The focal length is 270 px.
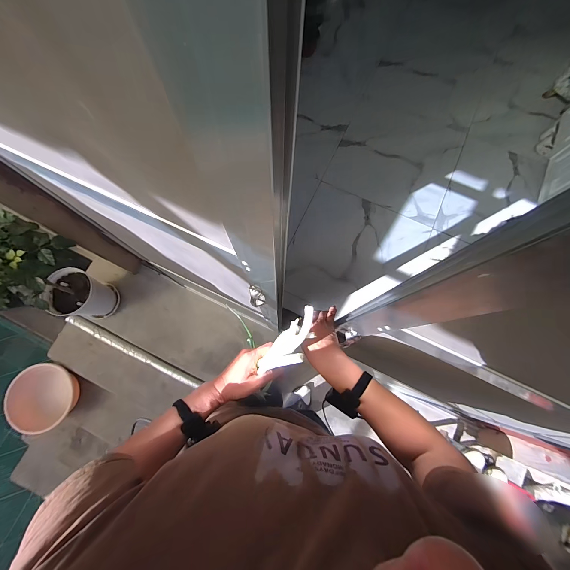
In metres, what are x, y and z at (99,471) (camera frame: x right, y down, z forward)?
(-0.235, 0.236, 0.349)

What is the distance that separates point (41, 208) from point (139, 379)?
1.089m

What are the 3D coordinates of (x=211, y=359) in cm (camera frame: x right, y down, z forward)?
(-45.4, 46.2, 169.4)

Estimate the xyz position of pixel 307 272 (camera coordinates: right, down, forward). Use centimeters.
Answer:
(15.1, -8.3, 181.0)

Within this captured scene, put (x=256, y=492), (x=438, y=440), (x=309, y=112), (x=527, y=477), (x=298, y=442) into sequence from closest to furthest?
(x=256, y=492)
(x=298, y=442)
(x=438, y=440)
(x=527, y=477)
(x=309, y=112)

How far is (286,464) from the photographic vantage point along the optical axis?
12.27 inches

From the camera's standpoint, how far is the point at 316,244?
1.816m

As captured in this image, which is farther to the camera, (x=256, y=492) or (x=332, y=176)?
(x=332, y=176)

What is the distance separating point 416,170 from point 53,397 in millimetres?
2601

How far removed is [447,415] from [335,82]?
2.340 m

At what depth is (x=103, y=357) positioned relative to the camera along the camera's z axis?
5.592 ft

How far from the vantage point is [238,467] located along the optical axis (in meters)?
0.297

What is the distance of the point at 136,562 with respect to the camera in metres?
0.207

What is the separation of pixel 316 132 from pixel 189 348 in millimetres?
1618

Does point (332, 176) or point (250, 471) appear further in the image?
point (332, 176)

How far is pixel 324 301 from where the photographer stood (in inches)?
71.33

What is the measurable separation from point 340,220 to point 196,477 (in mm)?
1724

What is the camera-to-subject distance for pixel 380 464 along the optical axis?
0.338m

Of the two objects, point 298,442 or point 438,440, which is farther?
point 438,440

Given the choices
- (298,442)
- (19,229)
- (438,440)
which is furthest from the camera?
(19,229)

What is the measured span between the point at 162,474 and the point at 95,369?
1850mm

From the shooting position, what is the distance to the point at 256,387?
0.513 m

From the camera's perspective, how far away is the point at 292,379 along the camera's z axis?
155.9 centimetres
